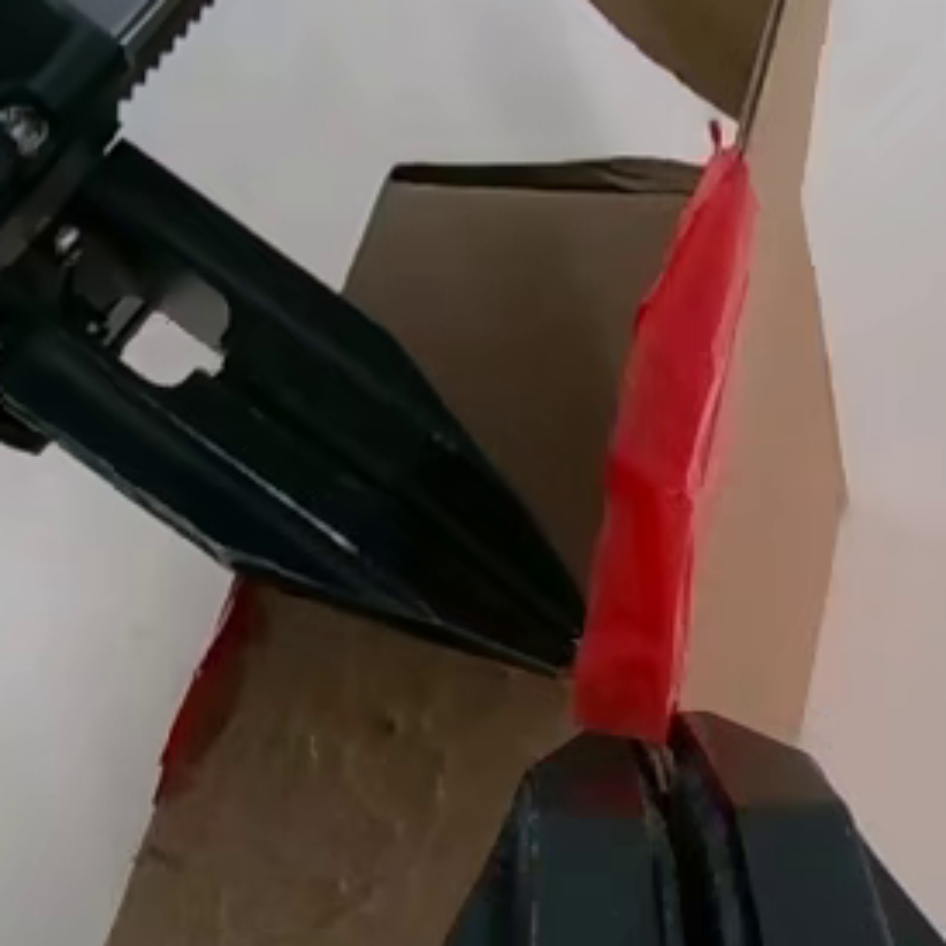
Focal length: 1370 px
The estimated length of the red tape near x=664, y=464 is 44 mm.
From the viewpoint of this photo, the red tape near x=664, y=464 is 95 mm away.
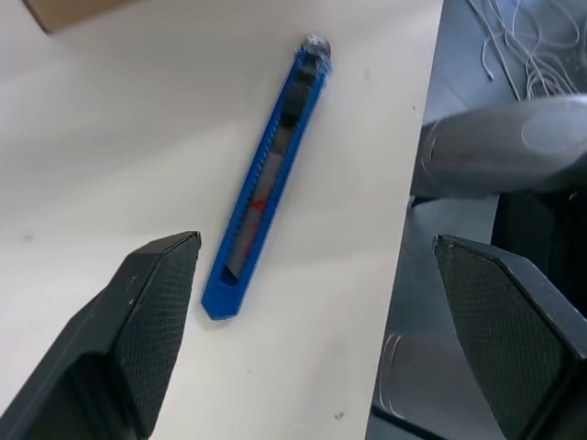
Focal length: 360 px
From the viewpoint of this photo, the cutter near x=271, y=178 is 147 mm away.
